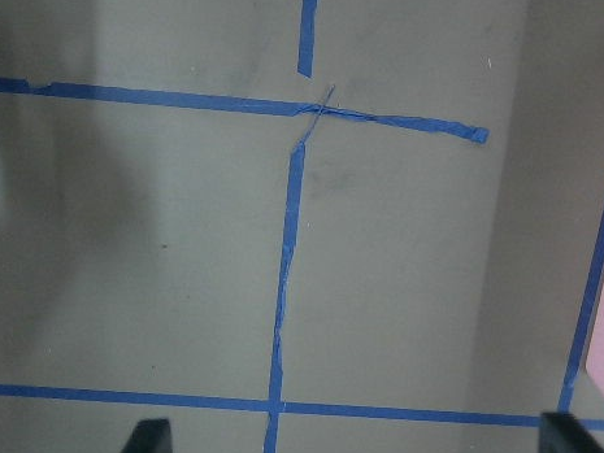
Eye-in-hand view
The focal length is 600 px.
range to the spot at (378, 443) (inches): 19.7
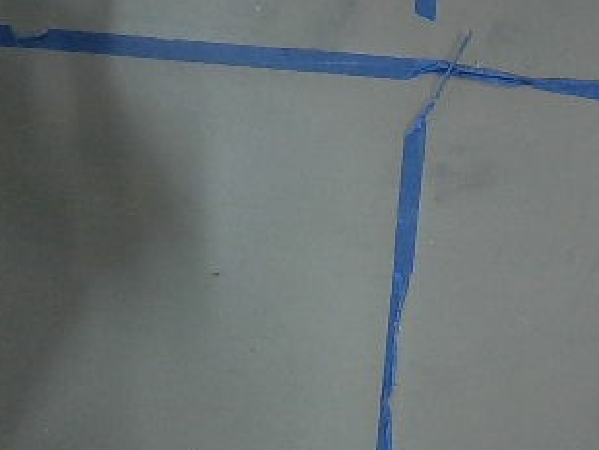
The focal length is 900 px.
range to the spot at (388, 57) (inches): 16.5
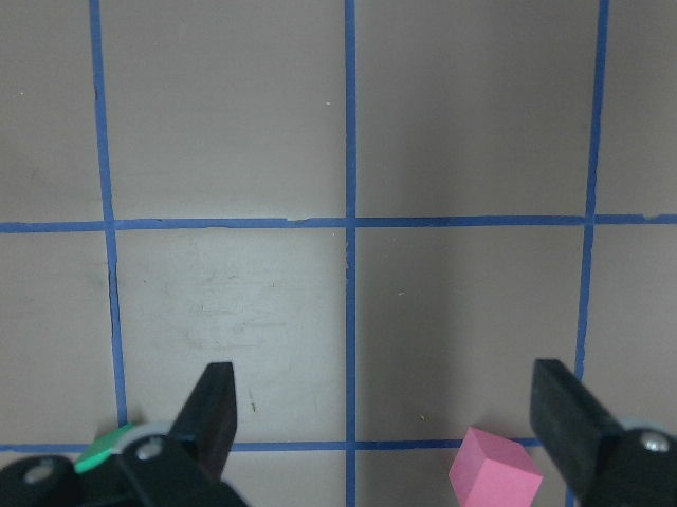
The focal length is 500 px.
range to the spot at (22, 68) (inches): 18.3
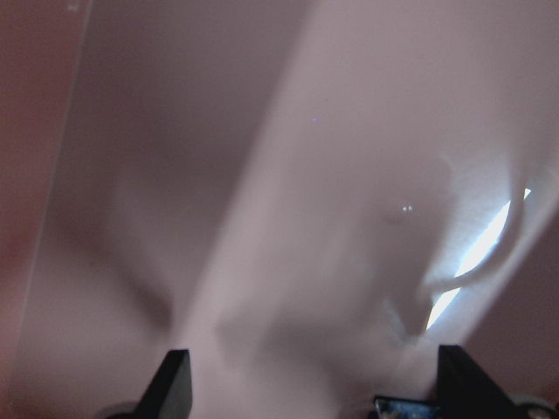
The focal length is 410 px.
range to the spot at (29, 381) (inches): 6.5
